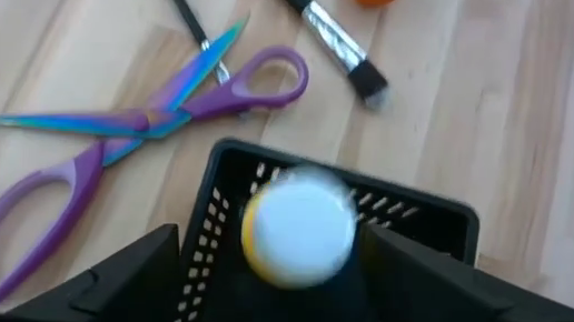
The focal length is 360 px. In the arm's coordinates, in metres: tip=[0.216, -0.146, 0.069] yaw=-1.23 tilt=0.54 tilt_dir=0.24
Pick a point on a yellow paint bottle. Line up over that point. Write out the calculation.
Yellow paint bottle: pixel (298, 227)
Where the gripper would land: (271, 236)
Gap right in the image ≈ 0.004 m
Gap up in the image ≈ 0.002 m
Image right, in the arm's axes = (cos(yaw), sin(yaw)) = (cos(-1.23), sin(-1.23)) = (0.334, -0.942)
Image up, in the arm's axes = (-sin(yaw), cos(yaw)) = (0.942, 0.334)
Move = gap right × image right + gap up × image up = 0.004 × (0.334, -0.942) + 0.002 × (0.942, 0.334) = (0.003, -0.003) m
Goal = tip + move = (0.216, -0.146) + (0.003, -0.003) = (0.219, -0.149) m
Length of the move = √(0.003² + (-0.003)²) = 0.004 m
Lined up to begin with (within 0.02 m)? 0.004 < 0.02, so yes
